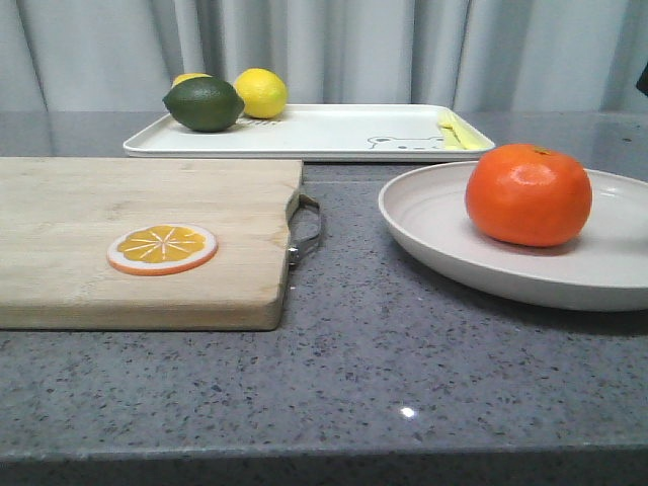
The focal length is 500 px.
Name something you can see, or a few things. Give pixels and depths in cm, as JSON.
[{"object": "orange mandarin", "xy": [519, 193], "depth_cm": 28.0}, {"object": "grey curtain", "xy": [57, 56], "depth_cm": 73.8}, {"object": "green lime", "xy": [201, 104], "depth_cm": 57.2}]
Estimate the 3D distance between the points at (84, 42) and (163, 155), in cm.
37.6
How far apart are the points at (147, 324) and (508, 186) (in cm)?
20.6
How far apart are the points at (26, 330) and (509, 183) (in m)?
0.259
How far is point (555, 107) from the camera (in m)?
0.789
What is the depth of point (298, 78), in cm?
73.8
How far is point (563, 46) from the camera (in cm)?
76.4
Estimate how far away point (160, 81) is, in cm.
73.6
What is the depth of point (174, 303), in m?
0.226
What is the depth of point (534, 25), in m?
0.781
